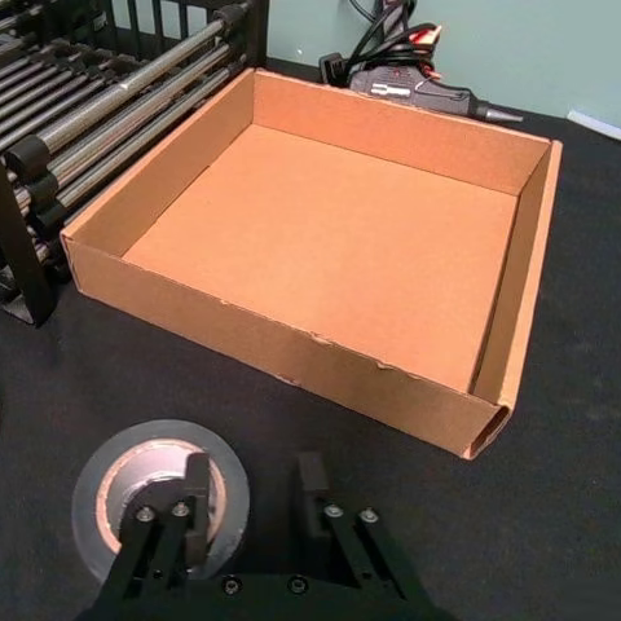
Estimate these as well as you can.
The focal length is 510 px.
Does the brown box located at <302, 356> fit in 40 cm of space side to side? Yes
Estimate how far from the lens the small dark grey-silver tape roll located at <92, 506> is. Measure in cm. Answer in a sentence. I'd say 18.1 cm.
